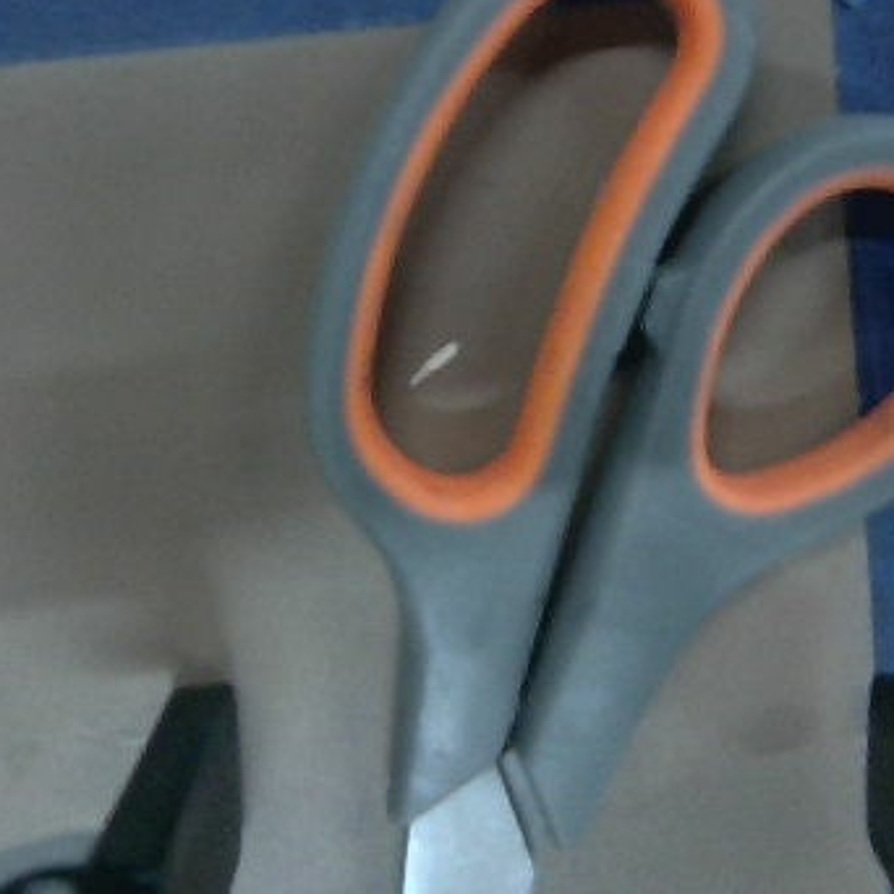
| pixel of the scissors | (610, 573) |
